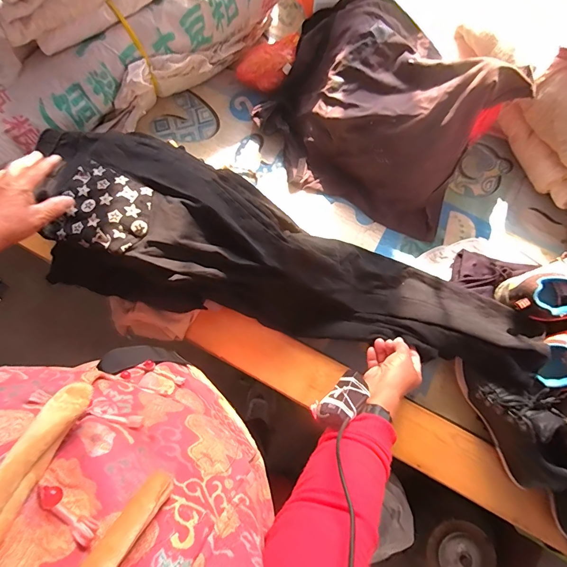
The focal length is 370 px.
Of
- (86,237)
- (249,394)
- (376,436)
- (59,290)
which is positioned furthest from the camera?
(59,290)

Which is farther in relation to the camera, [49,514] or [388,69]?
[388,69]

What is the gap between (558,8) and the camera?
2.534 feet

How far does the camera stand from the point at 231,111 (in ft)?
2.718

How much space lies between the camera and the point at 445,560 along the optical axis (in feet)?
3.158

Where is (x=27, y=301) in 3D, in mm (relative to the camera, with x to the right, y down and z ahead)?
(-1083, 77, 1559)

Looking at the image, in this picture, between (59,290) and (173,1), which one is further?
(59,290)

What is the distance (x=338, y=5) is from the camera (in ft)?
2.443

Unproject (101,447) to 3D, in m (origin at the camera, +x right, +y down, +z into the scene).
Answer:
(-0.126, 0.113, 0.255)

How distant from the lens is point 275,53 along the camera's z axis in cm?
75.3

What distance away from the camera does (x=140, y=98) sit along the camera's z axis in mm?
720

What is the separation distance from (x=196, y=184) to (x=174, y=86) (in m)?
0.371

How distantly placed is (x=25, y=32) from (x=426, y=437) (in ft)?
3.061

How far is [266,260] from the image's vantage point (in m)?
0.562

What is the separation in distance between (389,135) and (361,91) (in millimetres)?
113

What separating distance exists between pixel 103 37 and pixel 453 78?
62.2 centimetres

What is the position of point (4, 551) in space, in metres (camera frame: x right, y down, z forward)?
(-0.129, 0.124, 0.170)

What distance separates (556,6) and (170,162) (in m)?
0.881

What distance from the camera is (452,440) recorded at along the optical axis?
619 millimetres

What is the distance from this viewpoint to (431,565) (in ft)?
3.146

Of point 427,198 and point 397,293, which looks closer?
point 397,293

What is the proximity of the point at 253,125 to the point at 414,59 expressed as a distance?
13.43 inches

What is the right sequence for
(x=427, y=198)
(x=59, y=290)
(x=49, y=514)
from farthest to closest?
1. (x=59, y=290)
2. (x=427, y=198)
3. (x=49, y=514)
